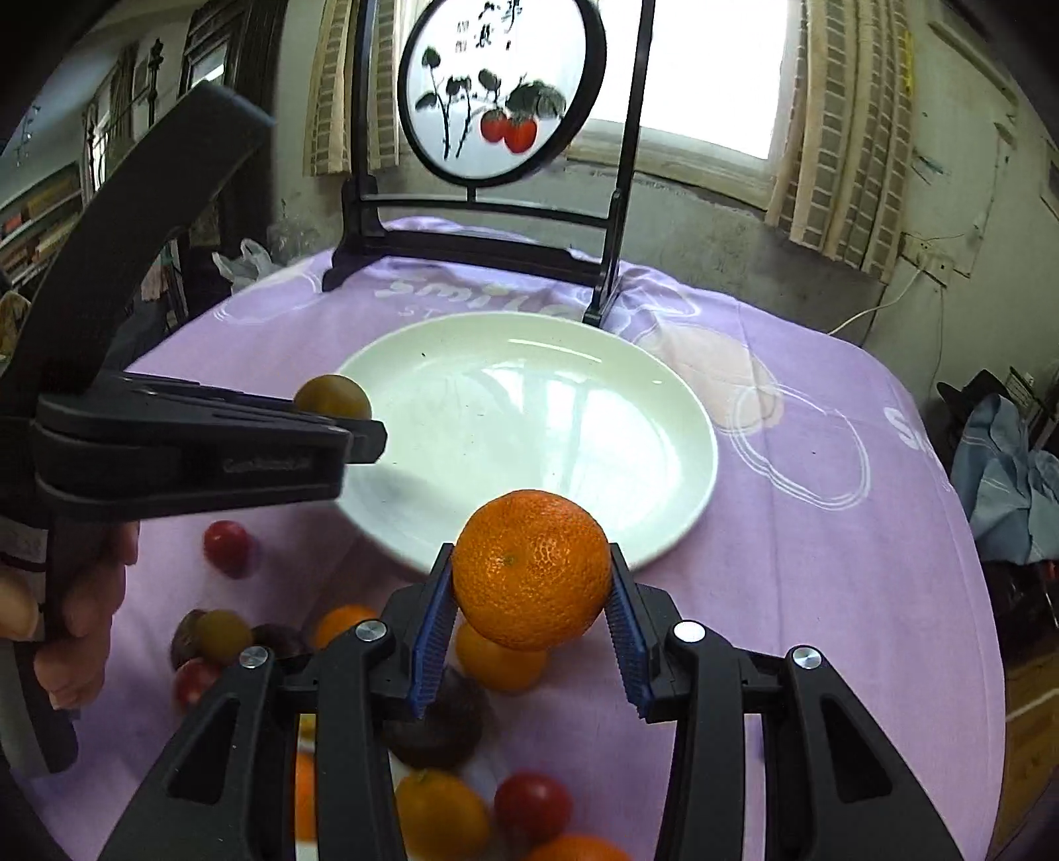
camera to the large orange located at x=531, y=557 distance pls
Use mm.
That's 93 mm.

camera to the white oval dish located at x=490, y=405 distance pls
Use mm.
That's 291 mm.

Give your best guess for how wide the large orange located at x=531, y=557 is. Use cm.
About 3.9 cm, judging by the image.

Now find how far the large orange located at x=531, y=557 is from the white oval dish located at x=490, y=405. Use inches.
~8.2 in

